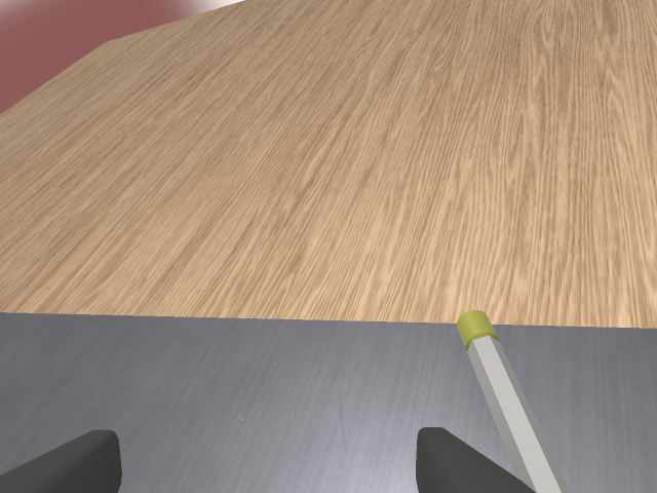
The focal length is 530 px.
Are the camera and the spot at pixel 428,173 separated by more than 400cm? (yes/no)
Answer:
no
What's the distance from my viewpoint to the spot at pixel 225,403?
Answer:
About 15.2cm.
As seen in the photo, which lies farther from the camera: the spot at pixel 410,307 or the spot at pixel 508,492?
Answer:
The spot at pixel 410,307 is further away.
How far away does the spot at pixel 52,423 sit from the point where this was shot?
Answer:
It's about 17.0cm away.
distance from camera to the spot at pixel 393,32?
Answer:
It's roughly 273.9cm from the lens.
